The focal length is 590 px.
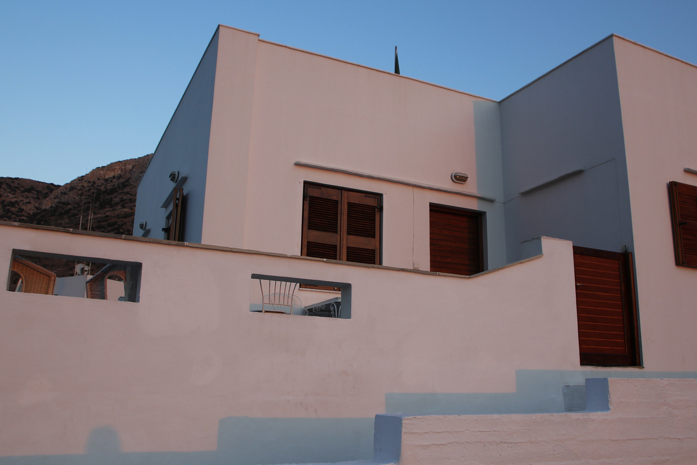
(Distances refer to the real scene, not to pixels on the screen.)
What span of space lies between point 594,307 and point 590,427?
2836 mm

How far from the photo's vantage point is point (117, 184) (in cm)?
2868

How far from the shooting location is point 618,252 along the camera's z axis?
7284 millimetres

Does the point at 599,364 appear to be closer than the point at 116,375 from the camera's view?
No

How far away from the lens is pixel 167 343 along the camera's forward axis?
4.53 m

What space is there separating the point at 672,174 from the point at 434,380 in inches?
196

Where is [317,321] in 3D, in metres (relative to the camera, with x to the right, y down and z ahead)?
(-0.27, 0.76, 5.01)

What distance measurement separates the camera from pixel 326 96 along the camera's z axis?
8.53m

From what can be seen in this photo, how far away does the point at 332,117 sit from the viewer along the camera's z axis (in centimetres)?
850

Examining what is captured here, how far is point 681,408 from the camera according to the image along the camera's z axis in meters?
4.79

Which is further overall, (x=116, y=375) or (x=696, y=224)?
(x=696, y=224)

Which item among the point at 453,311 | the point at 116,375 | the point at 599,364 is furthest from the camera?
the point at 599,364

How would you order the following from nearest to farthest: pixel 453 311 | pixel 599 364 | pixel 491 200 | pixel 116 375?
1. pixel 116 375
2. pixel 453 311
3. pixel 599 364
4. pixel 491 200

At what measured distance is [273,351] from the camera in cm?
481

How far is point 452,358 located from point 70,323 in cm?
326

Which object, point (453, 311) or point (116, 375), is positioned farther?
point (453, 311)

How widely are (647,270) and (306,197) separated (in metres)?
4.50

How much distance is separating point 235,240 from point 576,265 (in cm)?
409

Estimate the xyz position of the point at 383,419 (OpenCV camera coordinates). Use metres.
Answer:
(0.21, 1.15, 3.61)

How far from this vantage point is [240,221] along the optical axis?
7351mm

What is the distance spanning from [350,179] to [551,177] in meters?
2.94

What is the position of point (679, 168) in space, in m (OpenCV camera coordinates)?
(4.58, -0.88, 8.08)

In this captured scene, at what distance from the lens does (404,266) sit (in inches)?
336
